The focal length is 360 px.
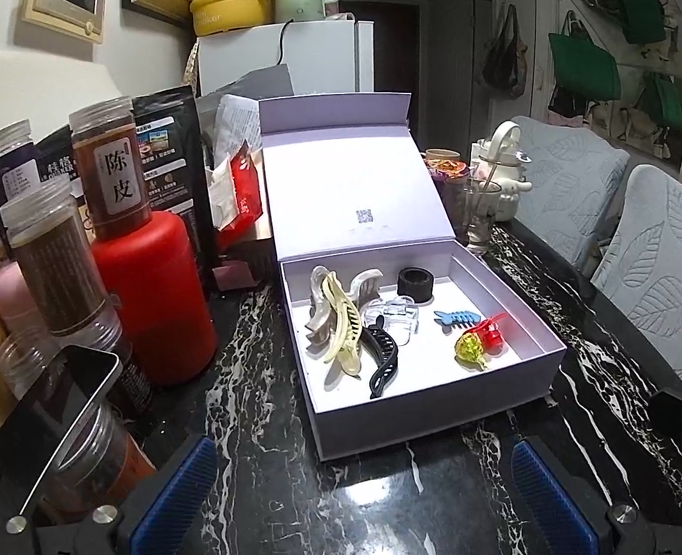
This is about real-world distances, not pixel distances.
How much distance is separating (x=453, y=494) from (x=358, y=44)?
1092 millimetres

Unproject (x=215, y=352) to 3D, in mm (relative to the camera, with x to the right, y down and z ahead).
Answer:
(-136, 77, 367)

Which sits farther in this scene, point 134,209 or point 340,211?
point 340,211

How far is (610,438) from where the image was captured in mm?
236

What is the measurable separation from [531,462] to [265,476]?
217mm

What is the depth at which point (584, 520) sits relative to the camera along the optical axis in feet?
0.178

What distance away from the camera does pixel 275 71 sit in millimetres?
557

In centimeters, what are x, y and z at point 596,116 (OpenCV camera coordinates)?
(144.2, -100.7, 157.8)

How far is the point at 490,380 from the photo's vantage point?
0.831 feet

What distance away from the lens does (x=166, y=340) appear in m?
0.300

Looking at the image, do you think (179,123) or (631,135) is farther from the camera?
(631,135)

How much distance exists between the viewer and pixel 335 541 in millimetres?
194

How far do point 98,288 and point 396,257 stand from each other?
12.84 inches

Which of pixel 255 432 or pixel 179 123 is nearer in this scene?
pixel 255 432

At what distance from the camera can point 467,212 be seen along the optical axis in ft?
1.606

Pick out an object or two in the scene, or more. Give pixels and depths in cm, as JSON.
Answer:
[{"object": "lavender box", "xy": [422, 409], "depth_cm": 24.8}, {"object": "black marble tabletop", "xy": [363, 552], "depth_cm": 18.5}]

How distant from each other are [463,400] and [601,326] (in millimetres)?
267

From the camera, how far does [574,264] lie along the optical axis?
70.3 cm
